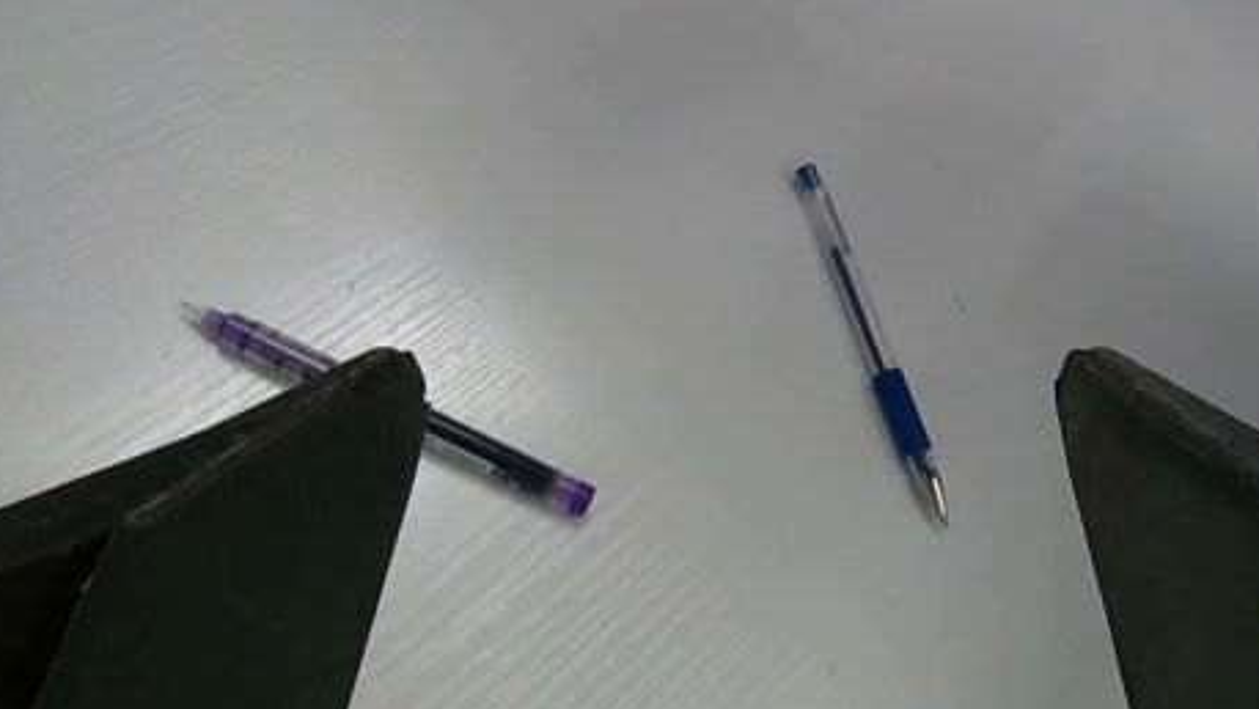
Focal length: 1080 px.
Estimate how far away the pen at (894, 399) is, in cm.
37.9
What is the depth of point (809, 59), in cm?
43.0
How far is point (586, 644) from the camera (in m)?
0.28
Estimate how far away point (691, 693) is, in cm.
28.5
